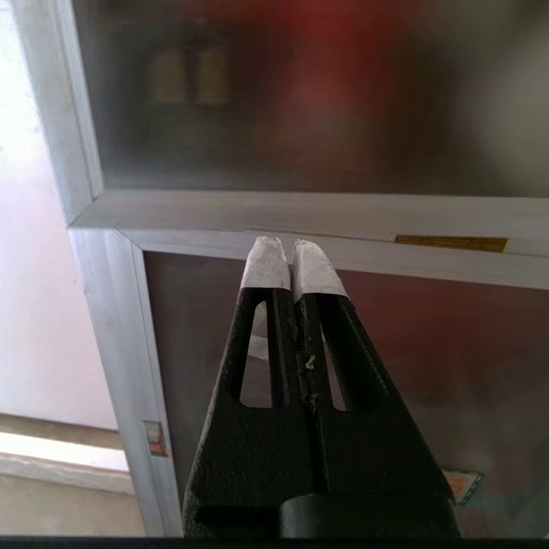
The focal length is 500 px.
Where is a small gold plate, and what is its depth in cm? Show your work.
Location: (451, 243)
Edges: (393, 241), (506, 245)
Size in pixels = sqrt((506 - 393)**2 + (245 - 241)**2) = 113 px
True size ~ 8.9 cm
Depth = focal length * true size / size in pixels = 500 * 8.9 / 113 = 39.4 cm
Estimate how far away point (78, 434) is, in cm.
109.9
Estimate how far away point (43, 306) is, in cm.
85.9
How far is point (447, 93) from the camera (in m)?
0.34
